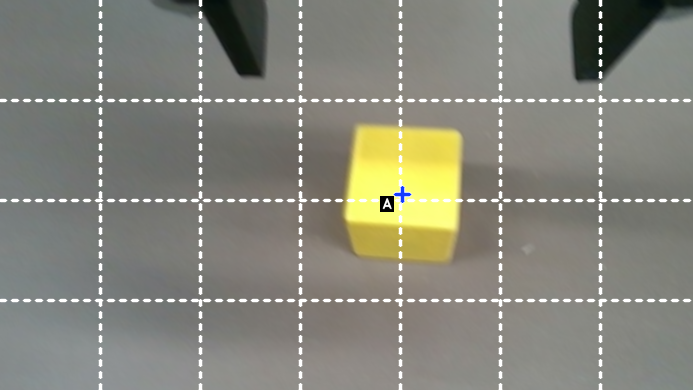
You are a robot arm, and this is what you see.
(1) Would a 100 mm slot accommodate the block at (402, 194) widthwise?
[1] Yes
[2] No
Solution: [1]
